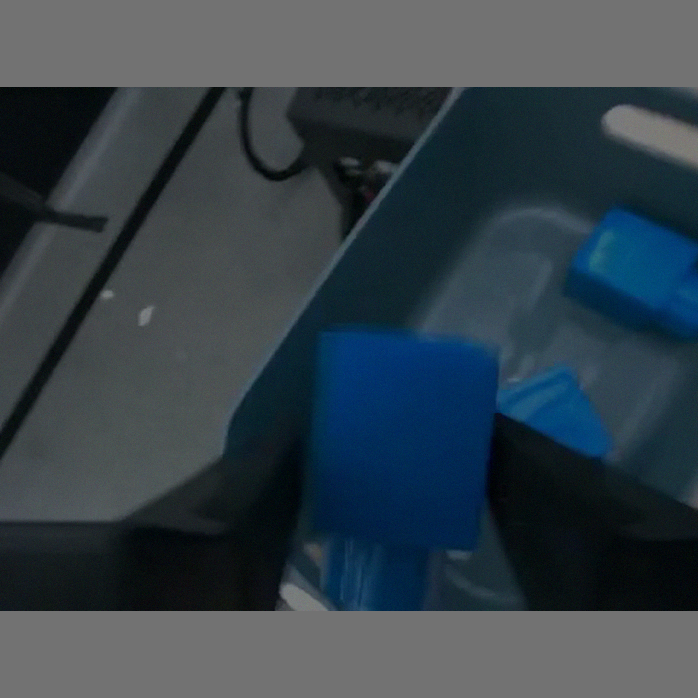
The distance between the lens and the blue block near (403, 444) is 90 millimetres.
